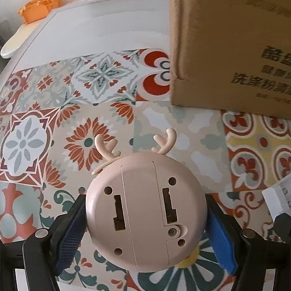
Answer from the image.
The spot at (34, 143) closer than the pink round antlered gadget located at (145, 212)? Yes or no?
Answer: no
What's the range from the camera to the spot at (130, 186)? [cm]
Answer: 9 centimetres
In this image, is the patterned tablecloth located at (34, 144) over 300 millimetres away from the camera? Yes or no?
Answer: no
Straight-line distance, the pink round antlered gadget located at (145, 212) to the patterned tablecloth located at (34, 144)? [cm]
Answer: 17 centimetres
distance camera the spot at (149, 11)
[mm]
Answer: 300 millimetres
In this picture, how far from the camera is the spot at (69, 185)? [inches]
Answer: 6 inches
